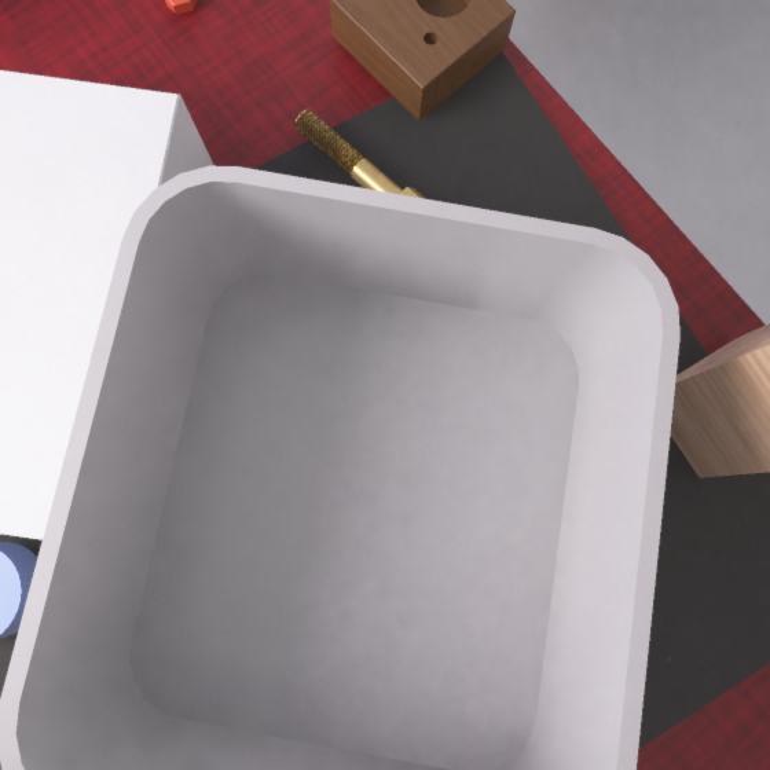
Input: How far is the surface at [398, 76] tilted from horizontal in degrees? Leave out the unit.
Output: 89
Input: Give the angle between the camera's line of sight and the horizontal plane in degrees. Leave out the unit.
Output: 80
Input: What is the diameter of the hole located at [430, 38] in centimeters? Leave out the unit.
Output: 0.7
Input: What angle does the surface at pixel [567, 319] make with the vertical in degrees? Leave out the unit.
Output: 0
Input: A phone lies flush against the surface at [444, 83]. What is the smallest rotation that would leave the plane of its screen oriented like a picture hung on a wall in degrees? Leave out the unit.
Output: 0
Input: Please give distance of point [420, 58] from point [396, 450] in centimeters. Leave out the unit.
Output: 19.1
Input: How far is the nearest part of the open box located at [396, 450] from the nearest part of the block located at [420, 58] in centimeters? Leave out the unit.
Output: 9.2
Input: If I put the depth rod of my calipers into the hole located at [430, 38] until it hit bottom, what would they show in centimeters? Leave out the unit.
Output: 0.6
